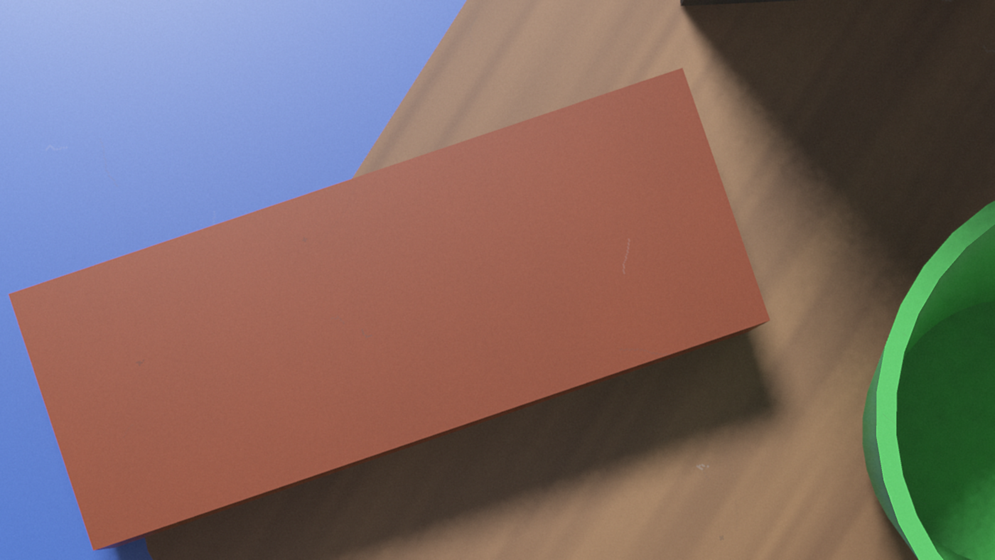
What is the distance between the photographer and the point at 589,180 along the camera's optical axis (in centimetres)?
52.3

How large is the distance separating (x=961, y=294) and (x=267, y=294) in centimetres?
12.0

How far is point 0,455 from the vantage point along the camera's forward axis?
0.553m

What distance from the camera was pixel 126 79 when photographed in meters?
0.559

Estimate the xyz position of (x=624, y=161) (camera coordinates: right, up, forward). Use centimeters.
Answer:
(2.2, 2.0, 52.4)

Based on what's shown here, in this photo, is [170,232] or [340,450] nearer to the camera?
[340,450]

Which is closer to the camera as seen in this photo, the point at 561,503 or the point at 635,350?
the point at 635,350

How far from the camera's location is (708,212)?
1.717ft

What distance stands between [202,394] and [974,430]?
14.1 cm

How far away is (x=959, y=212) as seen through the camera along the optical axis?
56.1cm

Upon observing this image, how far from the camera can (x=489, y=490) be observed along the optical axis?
555mm

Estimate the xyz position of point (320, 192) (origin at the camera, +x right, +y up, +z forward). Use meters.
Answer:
(-0.030, 0.015, 0.522)

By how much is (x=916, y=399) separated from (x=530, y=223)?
0.083 m

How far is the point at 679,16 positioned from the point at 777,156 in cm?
3.1

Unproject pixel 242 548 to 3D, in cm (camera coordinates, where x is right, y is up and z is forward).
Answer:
(-4.6, -4.8, 55.3)

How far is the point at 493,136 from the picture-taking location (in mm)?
523

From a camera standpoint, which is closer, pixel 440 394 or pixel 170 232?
pixel 440 394

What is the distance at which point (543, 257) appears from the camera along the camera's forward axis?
522mm

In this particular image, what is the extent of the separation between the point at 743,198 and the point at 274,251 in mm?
92

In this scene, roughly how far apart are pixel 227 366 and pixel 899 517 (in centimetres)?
12.3

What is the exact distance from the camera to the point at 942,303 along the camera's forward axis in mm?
525
